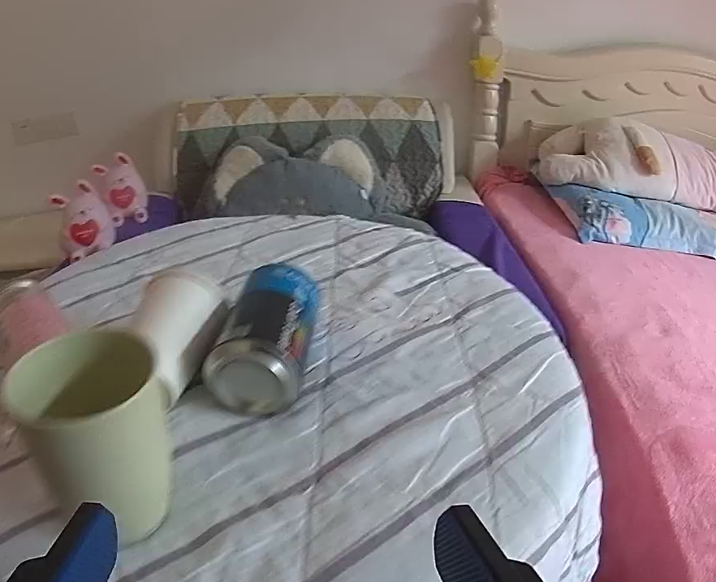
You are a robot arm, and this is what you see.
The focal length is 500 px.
From where this photo was taken, how far away is the blue can at column 267, row 338?
A) 52.7 cm
B) 90.7 cm
C) 30.6 cm
C
What's the depth of point column 109, row 68 in this frame?
A) 124.2 cm
B) 58.7 cm
C) 40.4 cm
D) 85.4 cm
A
Tell me the depth offset from point column 409, row 333 to point column 209, row 186.
A) 273.2 cm
B) 71.5 cm
C) 139.8 cm
D) 533.9 cm
B
At what distance from the camera does point column 386, row 503 appear?
A) 16.5 cm
B) 25.8 cm
C) 40.2 cm
D) 62.8 cm
B
Tell me how far it is between the blue can at column 267, row 338 and point column 317, row 114.
A) 101.4 cm
B) 25.5 cm
C) 12.8 cm
D) 50.8 cm
A
